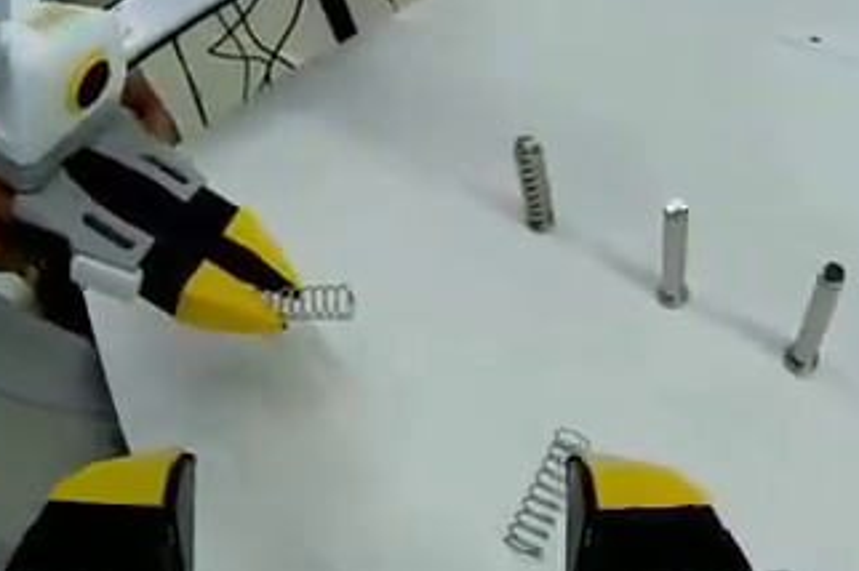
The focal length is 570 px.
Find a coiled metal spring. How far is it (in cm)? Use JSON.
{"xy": [308, 300], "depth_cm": 24.6}
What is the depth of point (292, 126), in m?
0.534
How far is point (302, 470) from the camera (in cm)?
24.5
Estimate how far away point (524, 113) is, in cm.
41.3
